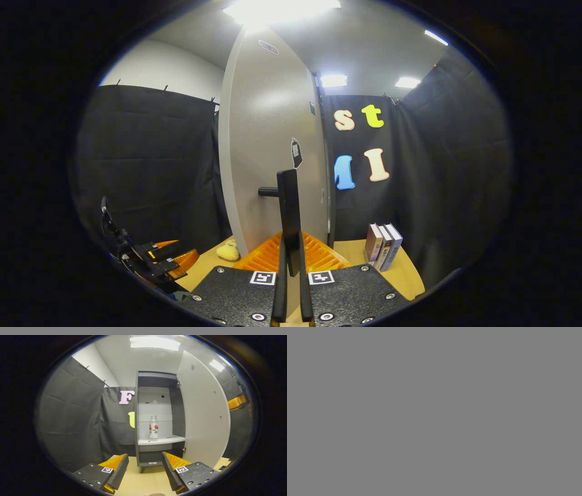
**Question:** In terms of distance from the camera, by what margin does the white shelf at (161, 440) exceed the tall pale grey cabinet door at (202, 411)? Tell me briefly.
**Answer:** Estimated 8.7 inches.

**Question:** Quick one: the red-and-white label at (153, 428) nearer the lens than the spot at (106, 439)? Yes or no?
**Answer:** Yes

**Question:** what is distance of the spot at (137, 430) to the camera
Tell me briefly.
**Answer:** It's about 17.8 inches away.

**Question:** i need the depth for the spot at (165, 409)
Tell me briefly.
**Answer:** The camera is 31.0 inches from the spot at (165, 409).

